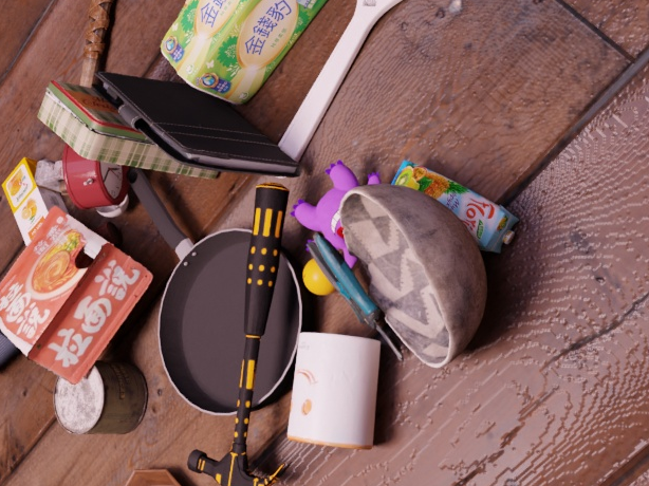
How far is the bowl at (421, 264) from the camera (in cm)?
87.3
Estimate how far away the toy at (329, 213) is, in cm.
98.0
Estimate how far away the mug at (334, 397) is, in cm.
94.4
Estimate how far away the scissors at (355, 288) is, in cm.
95.4
